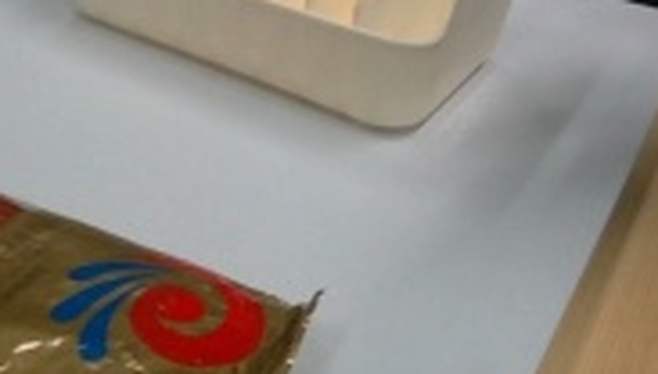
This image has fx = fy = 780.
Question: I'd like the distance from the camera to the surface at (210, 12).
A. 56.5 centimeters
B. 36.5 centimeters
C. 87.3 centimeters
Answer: B

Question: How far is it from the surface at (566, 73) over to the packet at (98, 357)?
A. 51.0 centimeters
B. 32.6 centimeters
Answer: B

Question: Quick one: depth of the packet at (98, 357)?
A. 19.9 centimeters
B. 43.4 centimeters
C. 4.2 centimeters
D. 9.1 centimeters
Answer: A

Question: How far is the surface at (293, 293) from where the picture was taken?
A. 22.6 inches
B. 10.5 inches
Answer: B

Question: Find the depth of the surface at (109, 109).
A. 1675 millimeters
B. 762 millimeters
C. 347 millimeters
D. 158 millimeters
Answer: C

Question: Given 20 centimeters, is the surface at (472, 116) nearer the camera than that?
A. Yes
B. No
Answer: B

